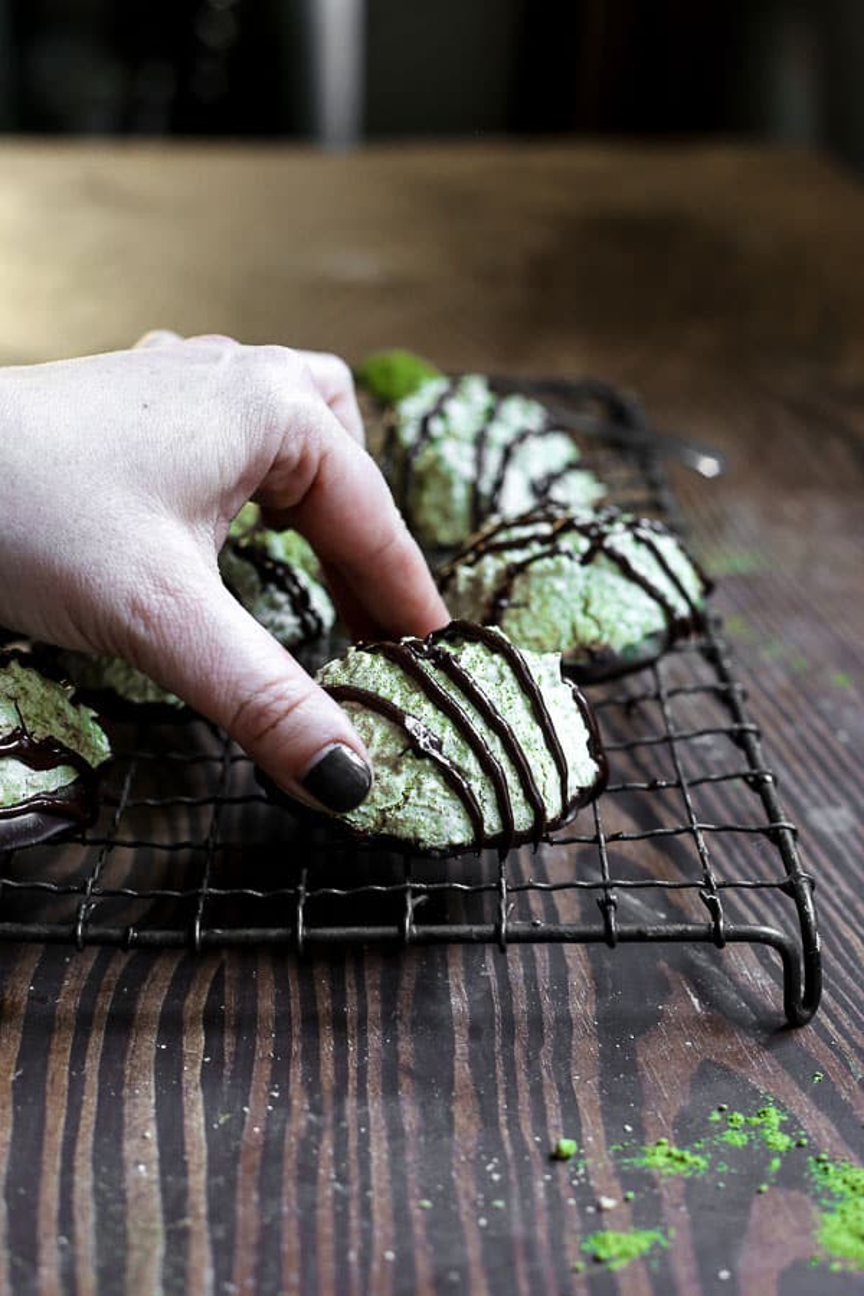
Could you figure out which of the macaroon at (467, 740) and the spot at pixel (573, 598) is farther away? the spot at pixel (573, 598)
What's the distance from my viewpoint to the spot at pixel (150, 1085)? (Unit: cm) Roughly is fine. approximately 40 centimeters
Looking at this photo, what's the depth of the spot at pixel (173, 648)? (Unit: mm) approximately 404 millimeters
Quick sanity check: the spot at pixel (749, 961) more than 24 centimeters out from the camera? yes
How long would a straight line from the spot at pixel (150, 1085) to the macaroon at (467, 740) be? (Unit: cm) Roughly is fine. approximately 9 centimeters
